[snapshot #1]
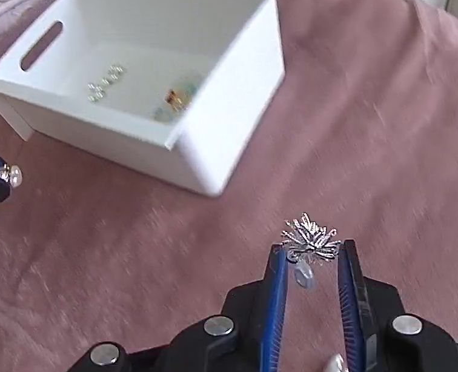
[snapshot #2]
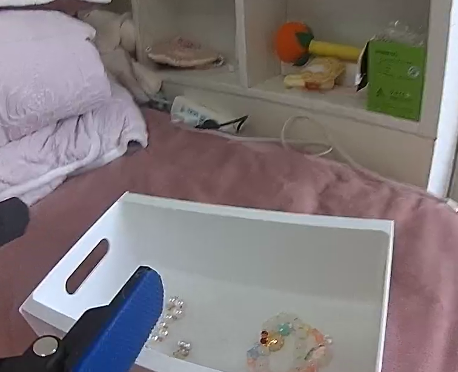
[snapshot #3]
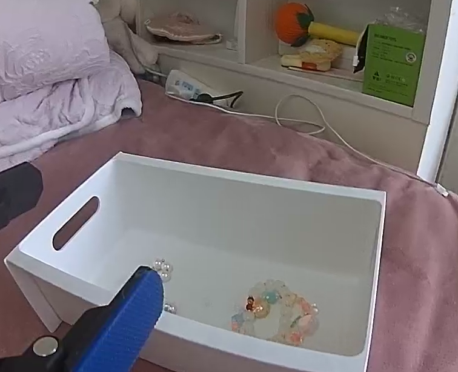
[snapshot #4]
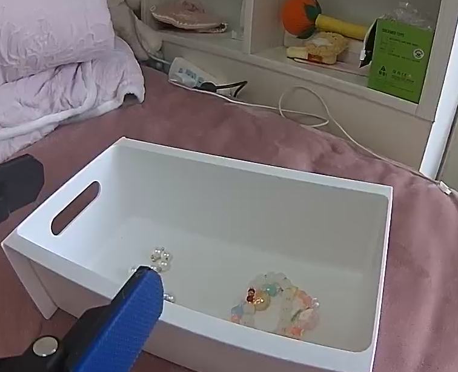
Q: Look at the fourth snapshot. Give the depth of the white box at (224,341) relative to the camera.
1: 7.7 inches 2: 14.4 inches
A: 1
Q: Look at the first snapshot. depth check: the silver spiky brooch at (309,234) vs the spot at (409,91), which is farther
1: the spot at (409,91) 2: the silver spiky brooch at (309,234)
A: 1
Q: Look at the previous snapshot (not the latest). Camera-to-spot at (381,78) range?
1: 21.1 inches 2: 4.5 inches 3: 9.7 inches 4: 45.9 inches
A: 1
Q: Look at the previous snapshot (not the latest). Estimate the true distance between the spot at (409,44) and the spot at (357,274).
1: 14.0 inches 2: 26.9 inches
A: 1
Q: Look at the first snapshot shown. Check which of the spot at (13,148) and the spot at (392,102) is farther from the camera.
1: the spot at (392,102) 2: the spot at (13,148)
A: 2
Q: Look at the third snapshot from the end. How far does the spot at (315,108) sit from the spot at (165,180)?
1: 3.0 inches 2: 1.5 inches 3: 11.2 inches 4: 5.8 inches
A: 3
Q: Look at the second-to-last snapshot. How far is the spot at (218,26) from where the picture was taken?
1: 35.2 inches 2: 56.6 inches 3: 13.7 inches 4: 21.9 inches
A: 1
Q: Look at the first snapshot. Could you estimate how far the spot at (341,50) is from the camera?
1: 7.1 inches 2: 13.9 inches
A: 2
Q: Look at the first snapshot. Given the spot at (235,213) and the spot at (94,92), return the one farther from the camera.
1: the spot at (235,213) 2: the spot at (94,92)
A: 2
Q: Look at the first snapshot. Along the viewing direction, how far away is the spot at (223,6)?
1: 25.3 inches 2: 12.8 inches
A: 2
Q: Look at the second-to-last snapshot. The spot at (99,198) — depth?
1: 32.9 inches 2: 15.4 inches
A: 2
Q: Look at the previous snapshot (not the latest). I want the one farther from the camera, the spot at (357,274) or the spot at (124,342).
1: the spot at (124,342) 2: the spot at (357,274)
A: 2
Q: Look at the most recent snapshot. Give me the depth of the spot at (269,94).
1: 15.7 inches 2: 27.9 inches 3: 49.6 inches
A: 2
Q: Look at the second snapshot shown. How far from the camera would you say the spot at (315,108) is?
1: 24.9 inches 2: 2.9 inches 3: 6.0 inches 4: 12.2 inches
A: 1
